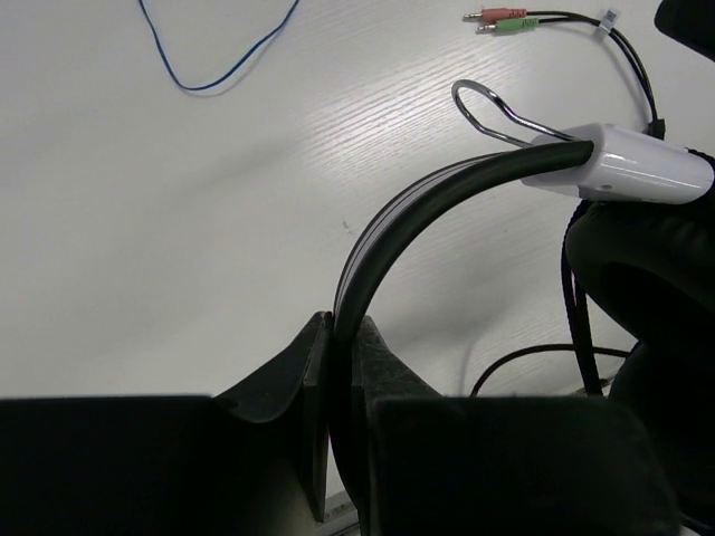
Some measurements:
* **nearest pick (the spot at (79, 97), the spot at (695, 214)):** The spot at (695, 214).
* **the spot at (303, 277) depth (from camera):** 338 millimeters.
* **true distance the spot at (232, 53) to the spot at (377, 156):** 138 millimeters.
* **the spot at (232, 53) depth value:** 337 millimeters.
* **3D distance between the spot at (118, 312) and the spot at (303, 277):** 143 millimeters.
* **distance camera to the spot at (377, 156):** 341 millimeters.
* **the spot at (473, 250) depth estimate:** 343 millimeters.
